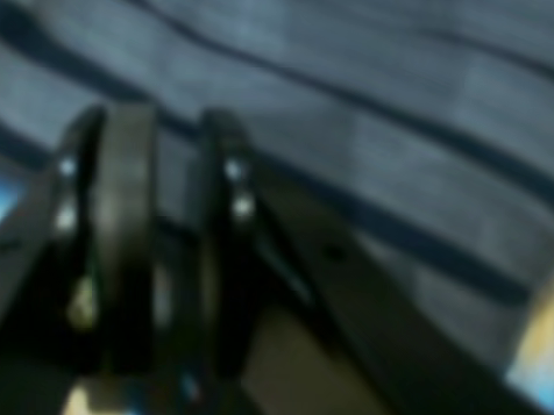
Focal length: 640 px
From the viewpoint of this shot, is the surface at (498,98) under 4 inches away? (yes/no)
no

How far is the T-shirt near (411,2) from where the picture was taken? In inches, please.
around 7.5 inches

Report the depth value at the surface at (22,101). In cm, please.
around 16.0 centimeters

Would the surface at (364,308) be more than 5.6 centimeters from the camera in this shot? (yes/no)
yes

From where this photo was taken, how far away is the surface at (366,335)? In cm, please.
around 7.2 centimeters

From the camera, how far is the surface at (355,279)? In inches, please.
around 3.2 inches

